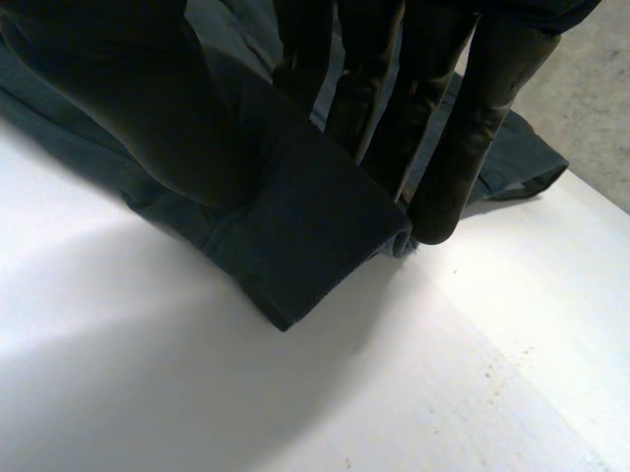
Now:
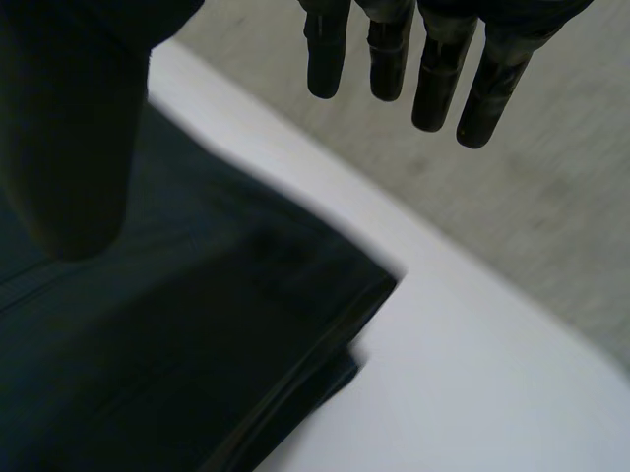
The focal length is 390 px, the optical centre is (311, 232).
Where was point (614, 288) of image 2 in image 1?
out of view
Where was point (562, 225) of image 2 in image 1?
out of view
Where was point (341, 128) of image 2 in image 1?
[536, 104]
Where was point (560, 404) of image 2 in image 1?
out of view
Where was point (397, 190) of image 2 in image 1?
[599, 177]
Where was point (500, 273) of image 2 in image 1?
out of view
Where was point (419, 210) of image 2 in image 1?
[627, 203]
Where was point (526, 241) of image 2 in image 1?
out of view
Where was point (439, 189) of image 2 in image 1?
out of view
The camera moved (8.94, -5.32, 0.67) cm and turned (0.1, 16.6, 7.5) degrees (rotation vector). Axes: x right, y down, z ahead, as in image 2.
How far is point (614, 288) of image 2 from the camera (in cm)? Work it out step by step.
Match in image 1: out of view, so can't triangulate
Depth by eye ≈ 57.0 cm
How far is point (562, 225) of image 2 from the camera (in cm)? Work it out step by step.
Match in image 1: out of view, so can't triangulate
Depth by eye ≈ 57.7 cm
